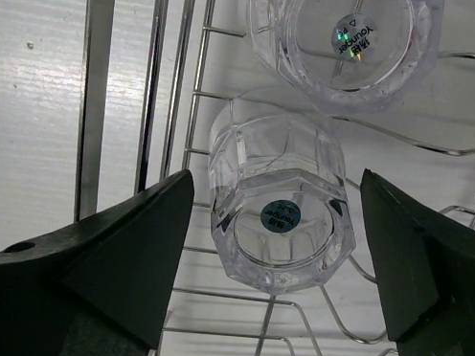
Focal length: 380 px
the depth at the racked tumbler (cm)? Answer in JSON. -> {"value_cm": 12.1}
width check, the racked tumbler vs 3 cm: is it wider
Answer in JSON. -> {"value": true}
